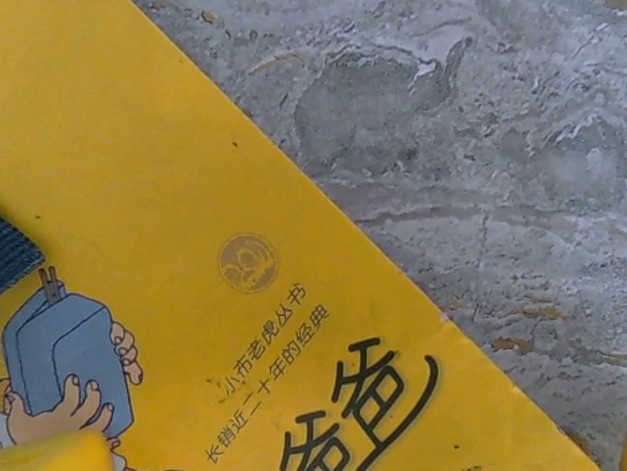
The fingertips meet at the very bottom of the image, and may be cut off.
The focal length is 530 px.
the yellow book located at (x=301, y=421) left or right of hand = left
